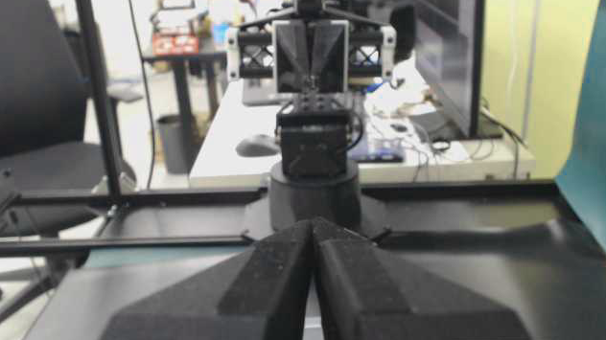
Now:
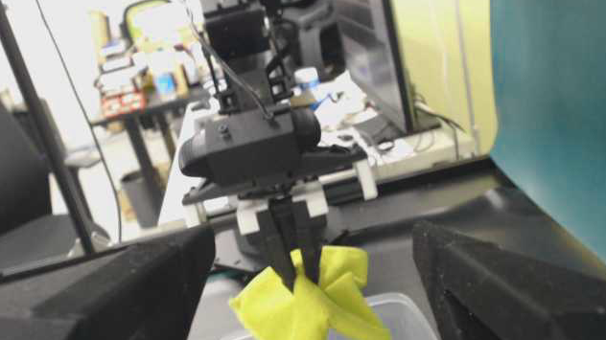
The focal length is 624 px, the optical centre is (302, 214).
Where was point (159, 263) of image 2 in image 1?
on the gripper
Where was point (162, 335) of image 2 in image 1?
on the gripper
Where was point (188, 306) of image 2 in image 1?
on the gripper
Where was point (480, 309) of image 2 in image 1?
on the gripper
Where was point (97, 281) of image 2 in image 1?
on the gripper
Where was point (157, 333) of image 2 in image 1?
on the gripper
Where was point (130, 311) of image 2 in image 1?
on the gripper
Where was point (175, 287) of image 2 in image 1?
on the gripper
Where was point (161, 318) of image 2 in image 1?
on the gripper
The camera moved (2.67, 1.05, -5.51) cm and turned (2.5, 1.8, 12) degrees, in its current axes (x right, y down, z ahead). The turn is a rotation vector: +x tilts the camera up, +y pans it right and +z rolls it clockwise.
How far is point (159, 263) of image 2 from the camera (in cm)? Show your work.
Same point in image 1: it moves with the camera, so can't triangulate
Depth ~ 11.4 cm
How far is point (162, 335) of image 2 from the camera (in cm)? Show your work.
Same point in image 1: it moves with the camera, so can't triangulate
Depth ~ 12.6 cm
